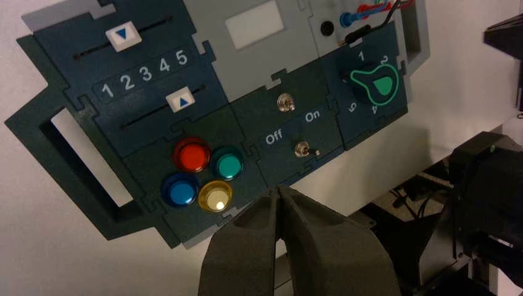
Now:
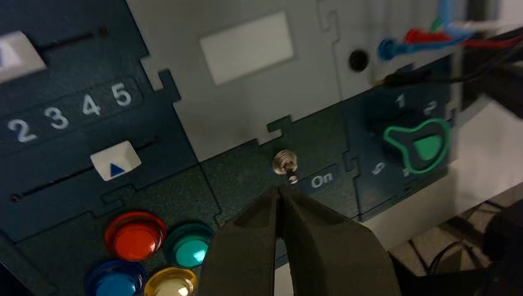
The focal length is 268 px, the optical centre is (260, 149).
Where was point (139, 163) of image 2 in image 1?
[194, 101]
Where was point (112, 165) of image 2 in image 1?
[181, 99]
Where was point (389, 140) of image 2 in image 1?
[354, 80]
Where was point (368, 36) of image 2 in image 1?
[331, 12]
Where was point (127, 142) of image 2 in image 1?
[187, 87]
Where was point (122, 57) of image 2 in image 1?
[181, 34]
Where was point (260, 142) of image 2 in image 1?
[267, 88]
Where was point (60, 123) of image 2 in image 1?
[147, 76]
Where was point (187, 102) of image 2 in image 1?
[220, 61]
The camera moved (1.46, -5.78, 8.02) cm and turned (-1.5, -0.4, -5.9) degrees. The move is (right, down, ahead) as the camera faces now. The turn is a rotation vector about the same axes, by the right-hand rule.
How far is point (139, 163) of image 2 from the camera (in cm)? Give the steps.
Same point in image 1: (194, 101)
Lens distortion: small
Without the rotation = (194, 101) rotated by (1.5, 0.4, 5.9) degrees = (201, 87)
Shift in y = 87 - 163 = -76 px
Pixels from centre = 87 - 149 = -62 px
Depth = (focal length * move down - pixels from centre * move ahead) / shift = (268 * (-5.78) - (-62) * 8.02) / (-76) = (-1549.04 - (-497.24)) / (-76) = -1051.8 / (-76) = 13.8 cm
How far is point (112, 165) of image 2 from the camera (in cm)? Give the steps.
Same point in image 1: (181, 99)
Lens distortion: small
Without the rotation = (181, 99) rotated by (1.5, 0.4, 5.9) degrees = (189, 84)
Shift in y = 84 - 165 = -81 px
Pixels from centre = 84 - 149 = -65 px
Depth = (focal length * move down - pixels from centre * move ahead) / shift = (268 * (-5.78) - (-65) * 8.02) / (-81) = (-1549.04 - (-521.3)) / (-81) = -1027.74 / (-81) = 12.7 cm
